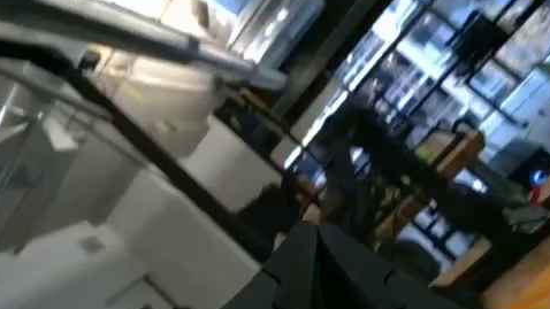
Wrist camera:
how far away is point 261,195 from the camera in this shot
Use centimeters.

I'd say 516.7 cm.

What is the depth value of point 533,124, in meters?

Roughly 3.730 m from the viewpoint.

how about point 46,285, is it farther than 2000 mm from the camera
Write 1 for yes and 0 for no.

1

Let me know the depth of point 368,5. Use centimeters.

Around 446.3 cm.

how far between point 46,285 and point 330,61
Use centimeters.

Around 396.1 cm, point to point.

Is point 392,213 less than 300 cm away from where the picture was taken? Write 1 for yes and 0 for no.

1

